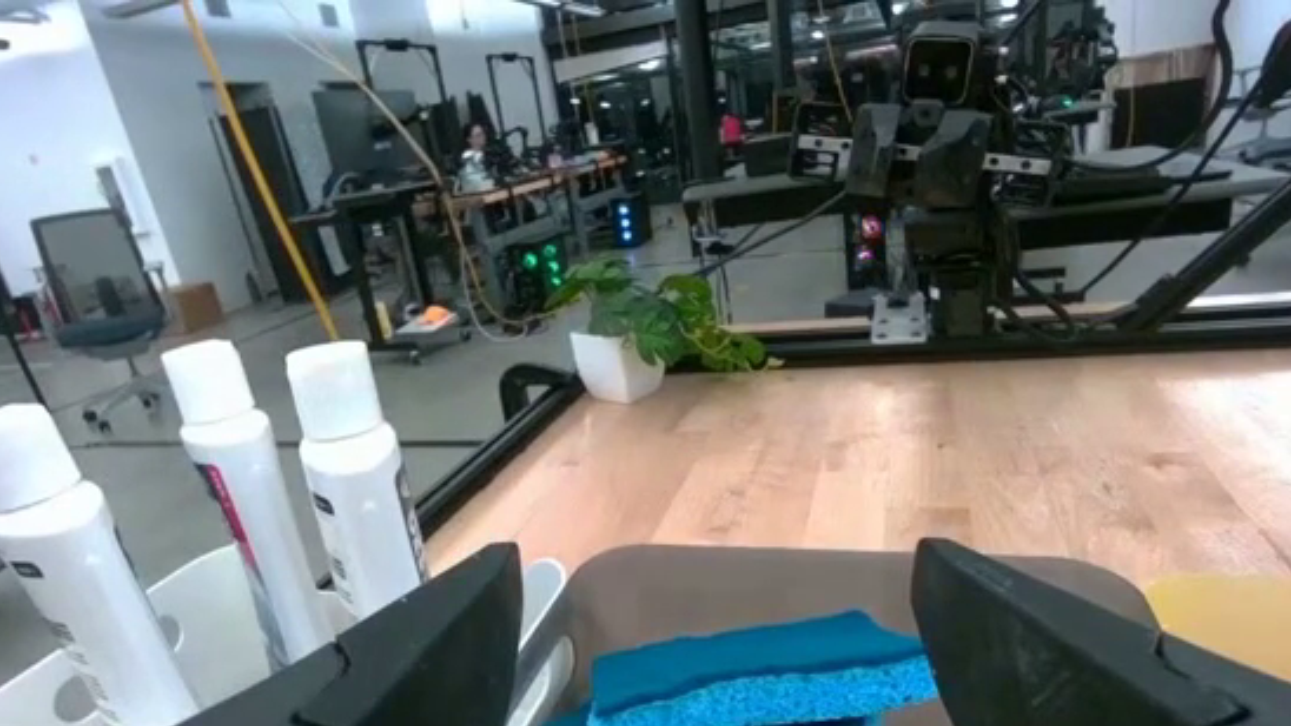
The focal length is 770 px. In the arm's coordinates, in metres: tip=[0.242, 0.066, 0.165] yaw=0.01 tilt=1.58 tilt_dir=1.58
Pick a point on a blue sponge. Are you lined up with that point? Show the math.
Blue sponge: at (816, 670)
Where the gripper would land if it went straight down: below the picture
Error right in the picture ≈ 0.028 m
Error up in the picture ≈ 0.092 m
Picture right, in the arm's axes = (cos(yaw), sin(yaw)) = (cos(0.01), sin(0.01)) = (1.000, 0.010)
Picture up, in the arm's axes = (-sin(yaw), cos(yaw)) = (-0.010, 1.000)
Move = error right · picture right + error up · picture up = 0.028 · (1.000, 0.010) + 0.092 · (-0.010, 1.000) = (0.027, 0.092) m
New position = tip + move = (0.242, 0.066) + (0.027, 0.092) = (0.269, 0.158) m
Distance to move = √(0.027² + 0.092²) = 0.096 m
Lined up (within 0.02 m)? 0.096 ≥ 0.02, so no
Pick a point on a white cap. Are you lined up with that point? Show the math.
White cap: at (5, 444)
Where the gripper would land if it went straight down: below the picture
Error right in the picture ≈ -0.210 m
Error up in the picture ≈ 0.120 m
Picture right, in the arm's axes = (cos(yaw), sin(yaw)) = (cos(0.01), sin(0.01)) = (1.000, 0.010)
Picture up, in the arm's axes = (-sin(yaw), cos(yaw)) = (-0.010, 1.000)
Move = error right · picture right + error up · picture up = -0.210 · (1.000, 0.010) + 0.120 · (-0.010, 1.000) = (-0.211, 0.118) m
New position = tip + move = (0.242, 0.066) + (-0.211, 0.118) = (0.031, 0.184) m
Distance to move = √((-0.211)² + 0.118²) = 0.242 m
Lined up (within 0.02 m)? 0.242 ≥ 0.02, so no
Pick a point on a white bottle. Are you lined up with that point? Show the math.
White bottle: at (48, 522)
Where the gripper would land if it went straight down: below the picture
Error right in the picture ≈ -0.202 m
Error up in the picture ≈ 0.114 m
Picture right, in the arm's axes = (cos(yaw), sin(yaw)) = (cos(0.01), sin(0.01)) = (1.000, 0.010)
Picture up, in the arm's axes = (-sin(yaw), cos(yaw)) = (-0.010, 1.000)
Move = error right · picture right + error up · picture up = -0.202 · (1.000, 0.010) + 0.114 · (-0.010, 1.000) = (-0.203, 0.112) m
New position = tip + move = (0.242, 0.066) + (-0.203, 0.112) = (0.039, 0.178) m
Distance to move = √((-0.203)² + 0.112²) = 0.232 m
Lined up (within 0.02 m)? 0.232 ≥ 0.02, so no
